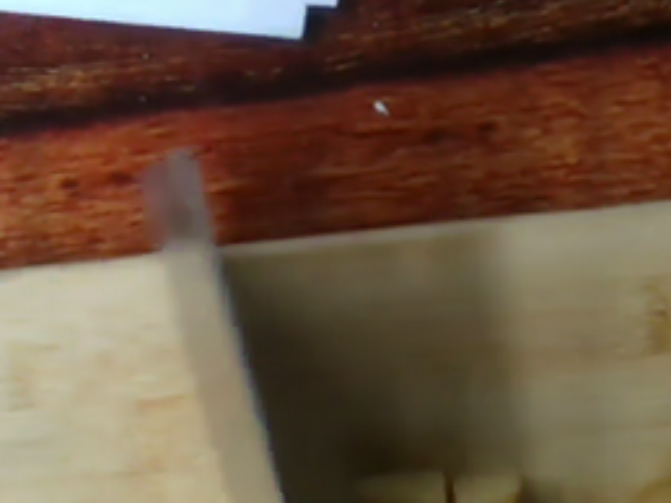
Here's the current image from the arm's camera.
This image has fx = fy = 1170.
Q: What depth does the camera see the blade seen at x=229, y=413 at? [cm]
A: 31.4 cm
Q: What is the depth value of the spot at x=255, y=3? [cm]
A: 32.3 cm
Q: How far into the scene is the spot at x=338, y=213, counting from the camera? [cm]
A: 32.7 cm
Q: Estimate the distance that separates the spot at x=257, y=35 and the blade seen at x=229, y=413. [cm]
A: 10.4 cm
